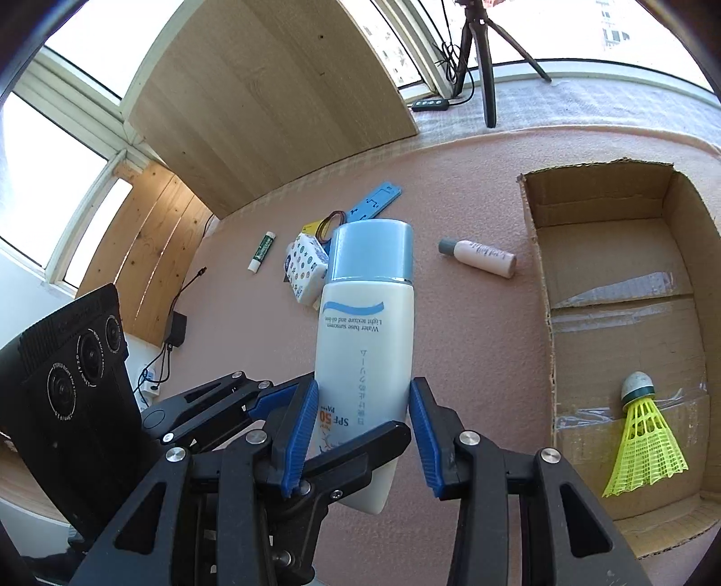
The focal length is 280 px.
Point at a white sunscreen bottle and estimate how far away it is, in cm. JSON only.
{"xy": [364, 350], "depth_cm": 11.4}
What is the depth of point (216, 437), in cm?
11.6
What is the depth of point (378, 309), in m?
0.115
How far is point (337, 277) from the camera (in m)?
0.124
